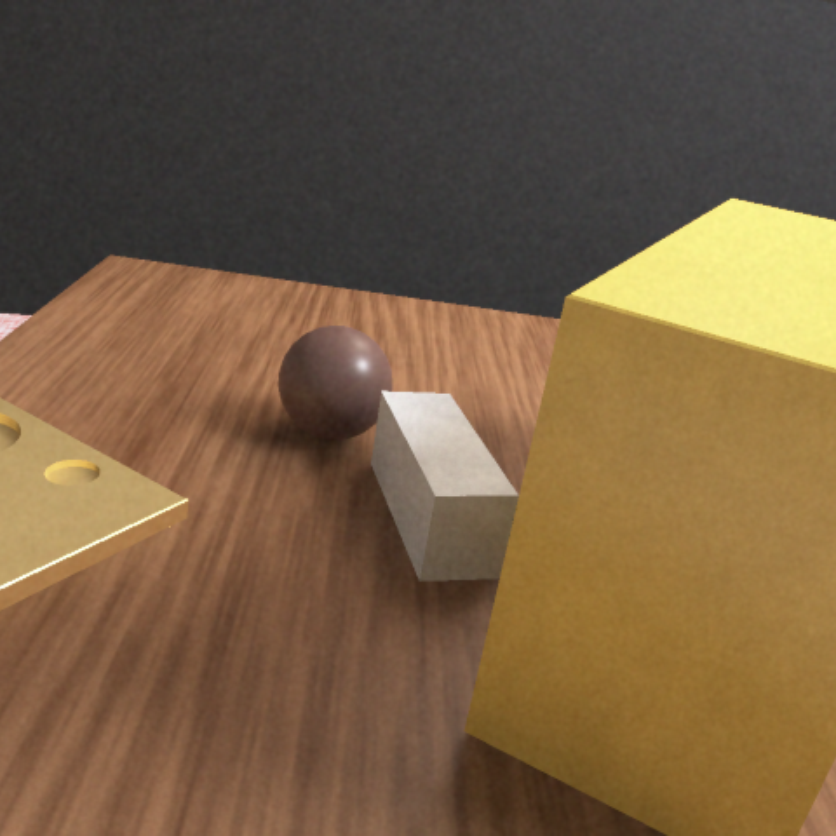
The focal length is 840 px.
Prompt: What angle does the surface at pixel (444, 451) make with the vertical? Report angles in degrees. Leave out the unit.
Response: 90

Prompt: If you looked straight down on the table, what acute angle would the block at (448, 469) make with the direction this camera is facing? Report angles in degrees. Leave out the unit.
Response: 19

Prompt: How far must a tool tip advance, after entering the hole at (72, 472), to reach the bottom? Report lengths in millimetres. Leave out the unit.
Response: 3

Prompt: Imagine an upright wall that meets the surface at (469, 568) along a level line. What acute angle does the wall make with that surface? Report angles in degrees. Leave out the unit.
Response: 0

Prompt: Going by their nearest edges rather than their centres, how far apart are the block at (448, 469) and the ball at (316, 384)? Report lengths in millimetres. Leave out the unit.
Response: 7

